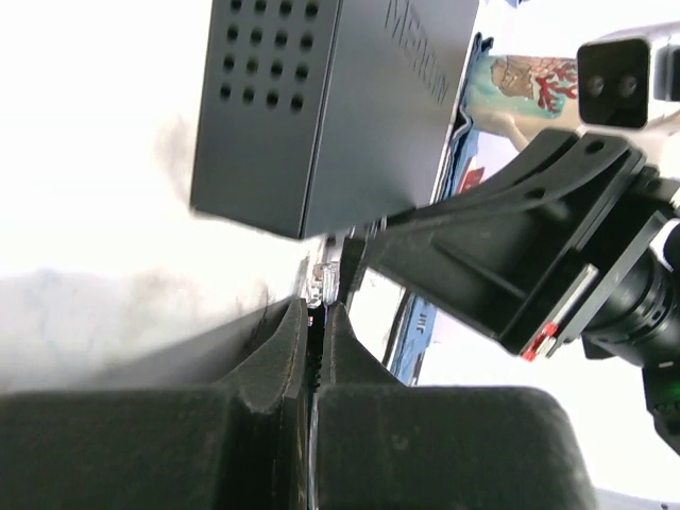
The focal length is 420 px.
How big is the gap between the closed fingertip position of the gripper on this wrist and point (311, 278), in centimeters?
1.4

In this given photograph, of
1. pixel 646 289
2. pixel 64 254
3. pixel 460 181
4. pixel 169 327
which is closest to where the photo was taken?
pixel 64 254

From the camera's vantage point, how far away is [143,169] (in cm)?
7.0

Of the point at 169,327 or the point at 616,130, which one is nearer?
the point at 169,327

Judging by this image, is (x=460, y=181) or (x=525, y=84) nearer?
(x=525, y=84)

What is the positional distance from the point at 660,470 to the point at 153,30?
0.911 m

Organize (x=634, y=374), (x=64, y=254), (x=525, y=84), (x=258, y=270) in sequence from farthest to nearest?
(x=634, y=374)
(x=525, y=84)
(x=258, y=270)
(x=64, y=254)

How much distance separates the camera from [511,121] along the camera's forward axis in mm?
408

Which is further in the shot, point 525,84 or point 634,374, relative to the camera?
point 634,374

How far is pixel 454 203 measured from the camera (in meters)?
0.183

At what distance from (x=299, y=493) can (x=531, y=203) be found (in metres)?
0.144

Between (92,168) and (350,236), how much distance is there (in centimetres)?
12.2

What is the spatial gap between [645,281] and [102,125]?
22.7cm

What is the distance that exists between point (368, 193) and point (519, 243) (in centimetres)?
10.7

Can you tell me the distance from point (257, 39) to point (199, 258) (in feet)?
0.149

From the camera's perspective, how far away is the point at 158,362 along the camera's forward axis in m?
0.087

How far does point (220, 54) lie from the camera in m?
0.075

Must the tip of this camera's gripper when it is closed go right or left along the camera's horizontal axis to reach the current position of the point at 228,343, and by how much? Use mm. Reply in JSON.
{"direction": "left", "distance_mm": 24}

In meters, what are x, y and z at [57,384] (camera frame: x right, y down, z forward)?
(-0.045, 0.020, 0.065)

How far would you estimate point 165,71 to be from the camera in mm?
69

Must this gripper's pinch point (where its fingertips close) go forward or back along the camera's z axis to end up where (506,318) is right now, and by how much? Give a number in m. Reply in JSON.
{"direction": "forward", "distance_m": 0.035}

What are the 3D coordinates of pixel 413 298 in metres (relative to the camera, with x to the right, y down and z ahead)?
(0.077, 0.041, 0.454)

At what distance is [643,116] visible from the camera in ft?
0.624

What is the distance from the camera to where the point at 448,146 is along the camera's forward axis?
1.348 feet

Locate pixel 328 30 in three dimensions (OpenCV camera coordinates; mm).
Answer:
(-2, -38, 68)

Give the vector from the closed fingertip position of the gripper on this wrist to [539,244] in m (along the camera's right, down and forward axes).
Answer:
(0.093, -0.025, 0.034)

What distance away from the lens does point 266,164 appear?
0.073 meters
